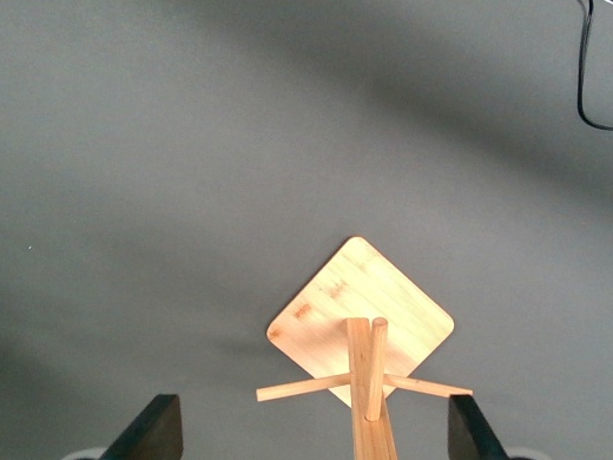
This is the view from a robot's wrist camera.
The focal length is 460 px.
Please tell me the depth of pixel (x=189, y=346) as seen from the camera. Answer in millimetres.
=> It's roughly 549 millimetres from the lens.
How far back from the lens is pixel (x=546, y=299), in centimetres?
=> Close to 52.1 centimetres.
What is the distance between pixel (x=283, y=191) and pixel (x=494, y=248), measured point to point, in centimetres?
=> roughly 25.3 centimetres
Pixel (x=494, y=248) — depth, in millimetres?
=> Depth: 518 millimetres.
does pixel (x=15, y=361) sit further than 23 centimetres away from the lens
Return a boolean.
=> true
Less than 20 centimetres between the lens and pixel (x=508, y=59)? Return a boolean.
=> false
